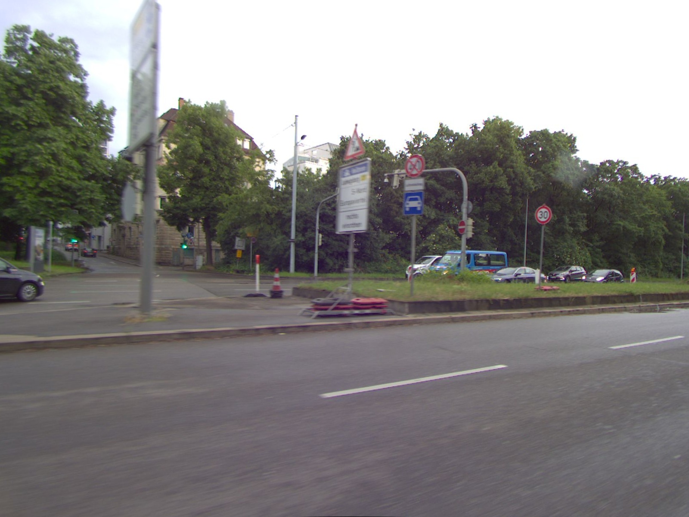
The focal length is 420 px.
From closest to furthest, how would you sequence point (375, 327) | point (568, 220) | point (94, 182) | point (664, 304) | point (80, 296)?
point (375, 327) < point (80, 296) < point (664, 304) < point (94, 182) < point (568, 220)

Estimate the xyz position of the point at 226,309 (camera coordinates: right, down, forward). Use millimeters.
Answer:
(-2800, 1176, 10153)

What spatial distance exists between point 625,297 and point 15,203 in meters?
38.6

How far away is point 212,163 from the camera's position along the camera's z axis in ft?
141

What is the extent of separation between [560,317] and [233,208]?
94.5 ft

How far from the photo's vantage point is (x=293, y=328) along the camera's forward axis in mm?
8213

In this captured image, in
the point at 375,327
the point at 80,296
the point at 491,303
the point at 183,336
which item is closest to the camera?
the point at 183,336

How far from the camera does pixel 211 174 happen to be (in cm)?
4321

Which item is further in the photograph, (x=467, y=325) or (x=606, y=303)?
(x=606, y=303)

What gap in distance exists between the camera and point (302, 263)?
120 ft

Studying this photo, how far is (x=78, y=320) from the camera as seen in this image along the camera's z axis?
7748mm

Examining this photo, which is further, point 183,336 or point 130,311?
point 130,311

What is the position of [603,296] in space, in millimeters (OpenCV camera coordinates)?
(9589, 1338, 15475)

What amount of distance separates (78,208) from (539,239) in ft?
151

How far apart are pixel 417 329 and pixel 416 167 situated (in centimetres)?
446

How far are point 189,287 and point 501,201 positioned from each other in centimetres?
3343

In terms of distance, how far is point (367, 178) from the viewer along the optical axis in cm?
958

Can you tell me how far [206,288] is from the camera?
17580 mm

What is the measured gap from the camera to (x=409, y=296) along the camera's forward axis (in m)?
11.0

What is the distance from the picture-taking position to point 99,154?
3689 cm

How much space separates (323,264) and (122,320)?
27.9 meters

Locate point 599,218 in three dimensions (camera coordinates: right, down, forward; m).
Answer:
(32.11, -4.83, 52.64)

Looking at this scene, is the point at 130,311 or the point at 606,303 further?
the point at 606,303
